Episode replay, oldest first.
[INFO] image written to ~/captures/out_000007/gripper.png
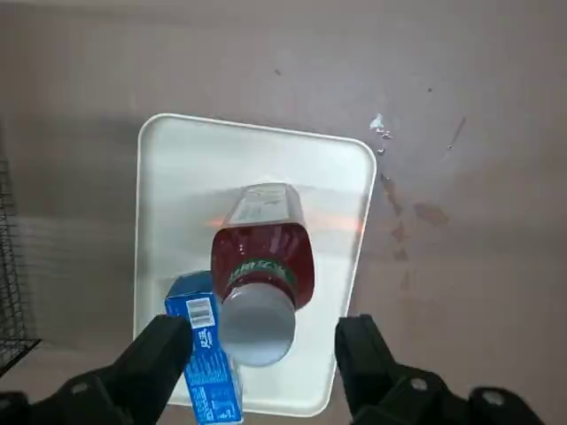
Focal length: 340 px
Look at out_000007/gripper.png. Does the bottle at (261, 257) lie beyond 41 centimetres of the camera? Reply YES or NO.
NO

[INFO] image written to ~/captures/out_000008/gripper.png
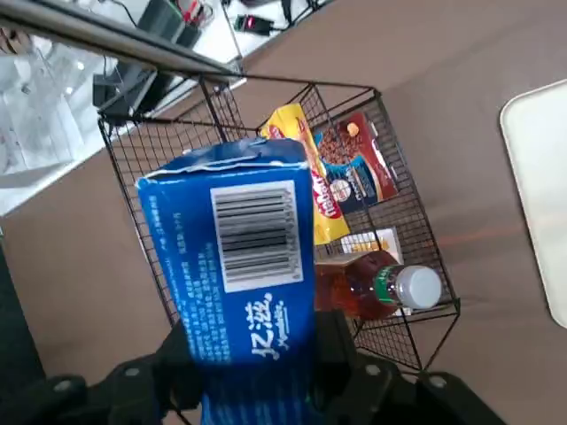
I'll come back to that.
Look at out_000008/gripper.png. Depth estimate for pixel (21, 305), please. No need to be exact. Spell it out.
one hundred thirty-three centimetres

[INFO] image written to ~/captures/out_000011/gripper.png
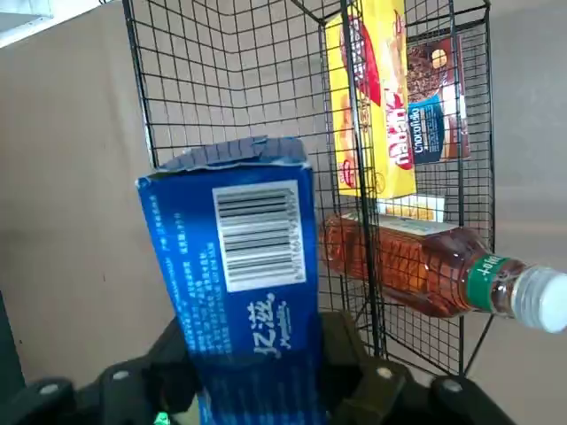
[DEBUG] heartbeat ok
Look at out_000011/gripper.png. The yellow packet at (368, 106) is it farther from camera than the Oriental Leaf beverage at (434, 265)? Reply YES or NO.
YES

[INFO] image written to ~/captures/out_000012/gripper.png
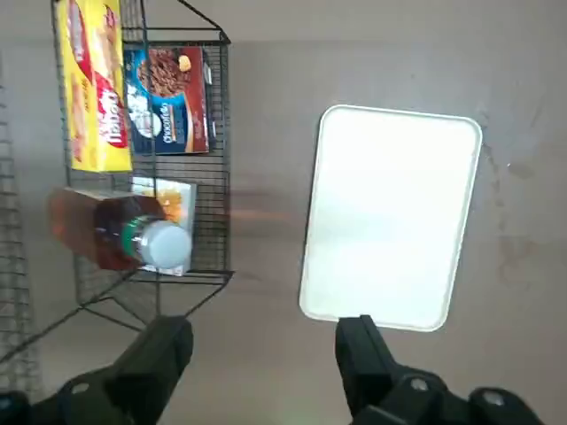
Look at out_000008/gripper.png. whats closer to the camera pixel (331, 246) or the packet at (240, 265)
the packet at (240, 265)

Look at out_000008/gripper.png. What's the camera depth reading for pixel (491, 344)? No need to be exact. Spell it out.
sixty centimetres

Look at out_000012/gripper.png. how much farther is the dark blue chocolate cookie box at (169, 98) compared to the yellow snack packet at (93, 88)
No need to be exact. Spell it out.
fifteen centimetres

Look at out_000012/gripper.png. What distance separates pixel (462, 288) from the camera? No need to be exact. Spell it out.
sixty-one centimetres

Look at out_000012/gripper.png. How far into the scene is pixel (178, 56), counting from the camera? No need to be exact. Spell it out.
fifty centimetres

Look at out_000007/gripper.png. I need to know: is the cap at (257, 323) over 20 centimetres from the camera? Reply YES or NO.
NO

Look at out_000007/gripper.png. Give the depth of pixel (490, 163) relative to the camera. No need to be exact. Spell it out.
forty centimetres

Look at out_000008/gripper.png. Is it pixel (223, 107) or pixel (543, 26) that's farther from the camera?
pixel (223, 107)

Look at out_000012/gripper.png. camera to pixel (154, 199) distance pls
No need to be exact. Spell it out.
thirty-six centimetres

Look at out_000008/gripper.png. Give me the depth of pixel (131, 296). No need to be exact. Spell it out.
one hundred two centimetres

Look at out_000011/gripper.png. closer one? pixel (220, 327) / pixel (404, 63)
pixel (220, 327)

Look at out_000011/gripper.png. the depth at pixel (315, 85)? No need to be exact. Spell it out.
fifty-seven centimetres

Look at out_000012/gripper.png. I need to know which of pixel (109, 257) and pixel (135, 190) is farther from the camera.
pixel (135, 190)

